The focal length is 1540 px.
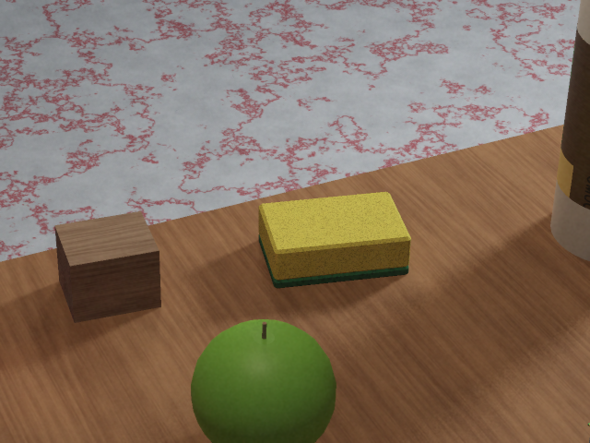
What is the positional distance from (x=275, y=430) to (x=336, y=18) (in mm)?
2316

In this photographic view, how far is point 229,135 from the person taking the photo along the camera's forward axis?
269.6cm

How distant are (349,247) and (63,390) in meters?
0.21

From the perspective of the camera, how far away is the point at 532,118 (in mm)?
2766

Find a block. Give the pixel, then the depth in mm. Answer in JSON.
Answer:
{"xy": [108, 266], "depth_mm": 965}

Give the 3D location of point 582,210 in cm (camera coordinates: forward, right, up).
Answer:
(103.3, 19.3, 0.7)

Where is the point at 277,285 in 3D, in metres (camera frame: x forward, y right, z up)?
(1.013, -0.012, -0.042)

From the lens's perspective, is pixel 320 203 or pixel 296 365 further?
pixel 320 203

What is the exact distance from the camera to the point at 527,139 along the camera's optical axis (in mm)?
1183

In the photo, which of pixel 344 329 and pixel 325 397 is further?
pixel 344 329

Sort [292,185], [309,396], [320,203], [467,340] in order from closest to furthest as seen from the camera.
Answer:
[309,396] → [467,340] → [320,203] → [292,185]

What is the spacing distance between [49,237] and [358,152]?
567mm

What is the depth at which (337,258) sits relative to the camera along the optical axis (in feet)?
3.32

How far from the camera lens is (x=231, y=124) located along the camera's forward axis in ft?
8.95

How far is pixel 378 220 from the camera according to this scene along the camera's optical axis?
1.03 m

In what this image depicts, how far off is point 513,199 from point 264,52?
1888 millimetres

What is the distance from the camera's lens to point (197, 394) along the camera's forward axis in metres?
0.85

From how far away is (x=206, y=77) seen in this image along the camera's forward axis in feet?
9.41
